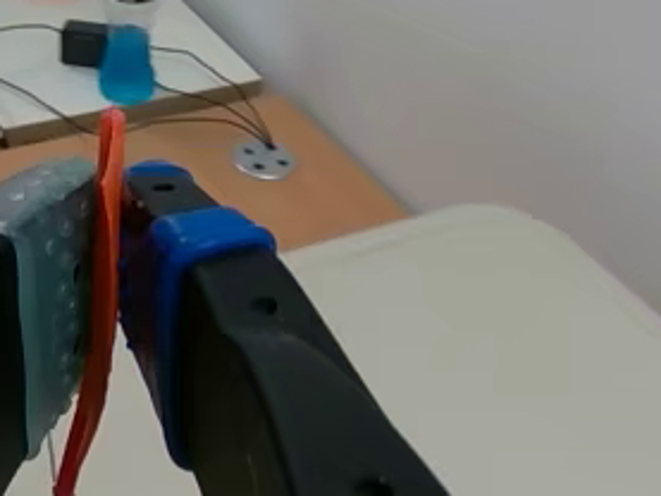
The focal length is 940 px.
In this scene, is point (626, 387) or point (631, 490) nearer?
point (631, 490)

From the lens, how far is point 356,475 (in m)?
0.069

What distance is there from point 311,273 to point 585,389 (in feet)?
0.568

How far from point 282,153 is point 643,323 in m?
0.530

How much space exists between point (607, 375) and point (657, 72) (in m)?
0.269

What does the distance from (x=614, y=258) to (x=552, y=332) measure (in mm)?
244

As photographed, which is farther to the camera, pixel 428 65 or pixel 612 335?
pixel 428 65

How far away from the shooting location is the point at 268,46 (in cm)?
116.2

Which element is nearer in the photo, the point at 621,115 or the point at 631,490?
the point at 631,490

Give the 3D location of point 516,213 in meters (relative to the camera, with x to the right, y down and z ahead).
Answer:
(0.129, -0.026, 0.684)

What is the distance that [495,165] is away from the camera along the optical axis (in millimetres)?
902

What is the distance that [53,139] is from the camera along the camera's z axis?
101.1 centimetres

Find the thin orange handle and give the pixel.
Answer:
(96, 382)

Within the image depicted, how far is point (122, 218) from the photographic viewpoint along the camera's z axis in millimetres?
121

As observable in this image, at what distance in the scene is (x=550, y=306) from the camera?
617 millimetres

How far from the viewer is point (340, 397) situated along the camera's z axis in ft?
0.253

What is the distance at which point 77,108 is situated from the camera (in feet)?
3.423

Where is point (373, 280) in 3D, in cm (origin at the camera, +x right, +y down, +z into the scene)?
(2.6, 1.9, 60.4)
